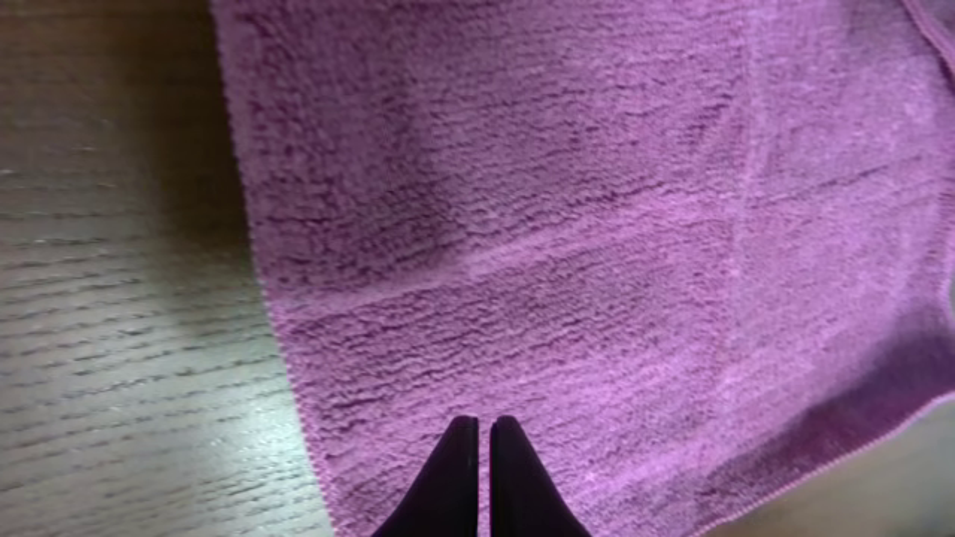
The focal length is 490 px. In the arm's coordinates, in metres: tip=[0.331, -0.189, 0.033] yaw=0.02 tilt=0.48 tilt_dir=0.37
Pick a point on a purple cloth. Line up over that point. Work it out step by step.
Purple cloth: pixel (602, 199)
Spot straight below the gripper: (415, 360)
Offset right in the picture ≈ 0.055 m
Offset up in the picture ≈ 0.040 m
Picture right, in the arm's axes = (cos(yaw), sin(yaw)) = (cos(0.02), sin(0.02)) = (1.000, 0.020)
Picture up, in the arm's axes = (-sin(yaw), cos(yaw)) = (-0.020, 1.000)
Move = offset right · picture right + offset up · picture up = 0.055 · (1.000, 0.020) + 0.040 · (-0.020, 1.000) = (0.054, 0.041) m
Goal = tip + move = (0.331, -0.189) + (0.054, 0.041) = (0.385, -0.148) m
Distance to move = √(0.054² + 0.041²) = 0.068 m
Lined up to begin with (within 0.02 m)? 0.068 ≥ 0.02, so no
